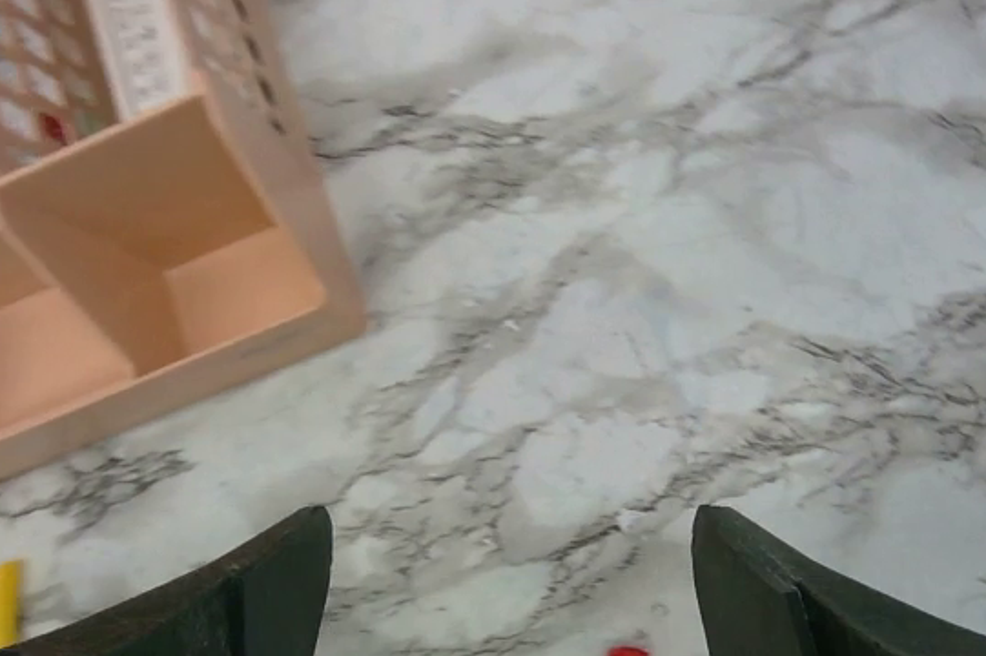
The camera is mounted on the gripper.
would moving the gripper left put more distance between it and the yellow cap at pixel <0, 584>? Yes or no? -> No
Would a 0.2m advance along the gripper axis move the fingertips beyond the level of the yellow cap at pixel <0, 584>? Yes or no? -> Yes
